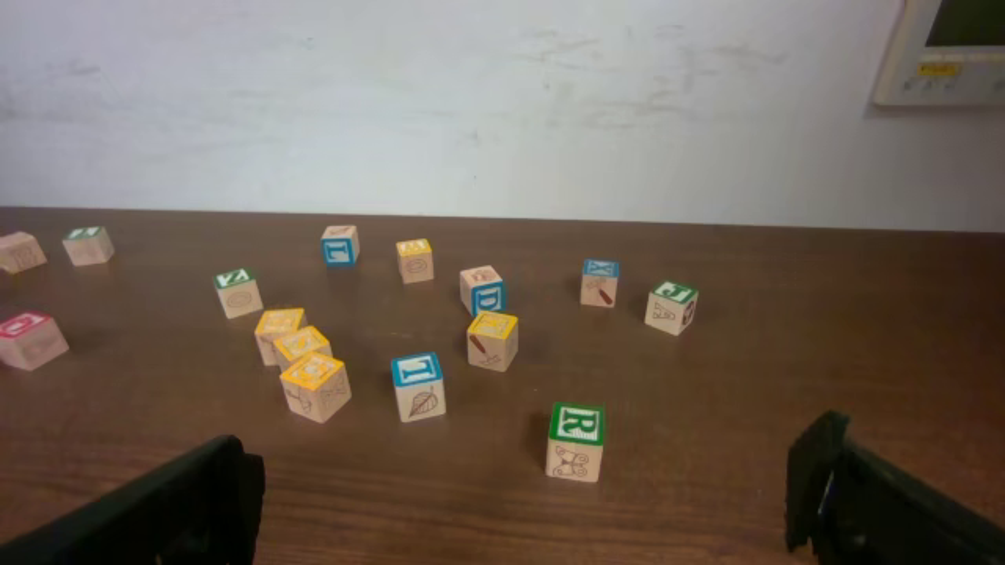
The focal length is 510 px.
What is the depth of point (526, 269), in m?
0.513
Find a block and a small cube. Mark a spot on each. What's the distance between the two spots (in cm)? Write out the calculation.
Block: pixel (577, 429), depth ≈ 28.7 cm
Small cube: pixel (671, 306), depth ≈ 40.6 cm
Gap in the image plane ≈ 11.3 cm
Depth gap = 40.6 − 28.7 = 11.9 cm
Distance = √(gap in the image plane² + depth gap²) = √(11.3² + 11.9²) = 16.4 cm
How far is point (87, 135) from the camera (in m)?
0.622
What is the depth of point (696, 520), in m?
0.270
